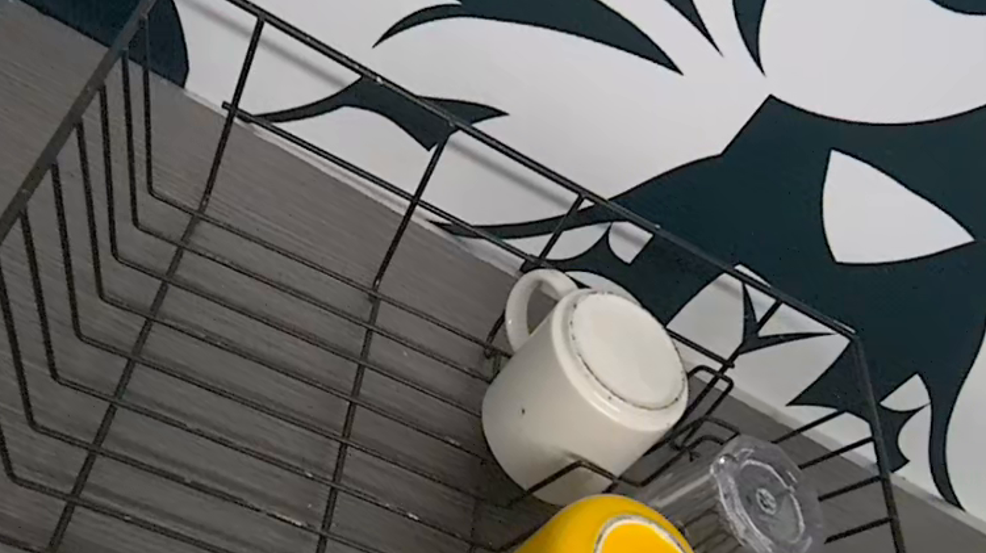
Query: How wide do my fingers need to spread to hold the white mug near 590,389 (millimeters)? Leave out the unit.
Result: 90
Query: Estimate the distance between the camera and the white mug near 590,389. [millimeters] Leave out the unit.
Result: 426
Query: Estimate depth: the dish rack. [millimeters] Leave out the unit.
Result: 405
